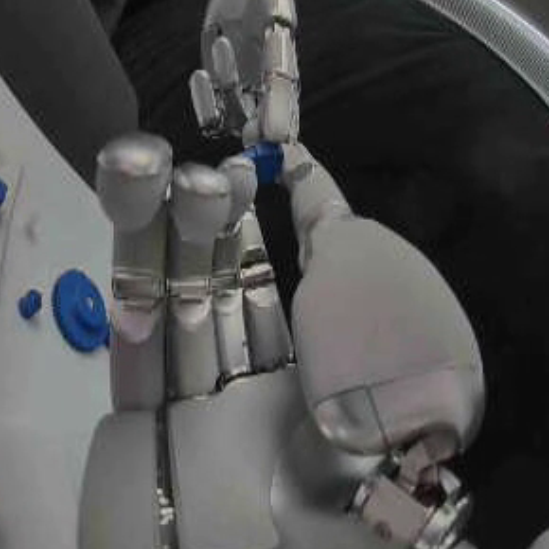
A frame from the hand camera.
the spot at pixel <105, 55> camera distance (mm): 367
the spot at pixel <105, 55> to the spot at pixel <93, 137> dist (mm): 200
which nearer the spot at pixel <195, 0> vs the spot at pixel <517, 177>: spot at pixel <517, 177>
proximity winner the spot at pixel <163, 69> vs the spot at pixel <93, 137>: spot at pixel <93, 137>
depth reading for the spot at pixel <337, 159> (mm): 815
estimated 3D distance, the spot at pixel <195, 0> to the spot at pixel <163, 69> (mm): 657
range to the spot at pixel <402, 52> (mm): 902
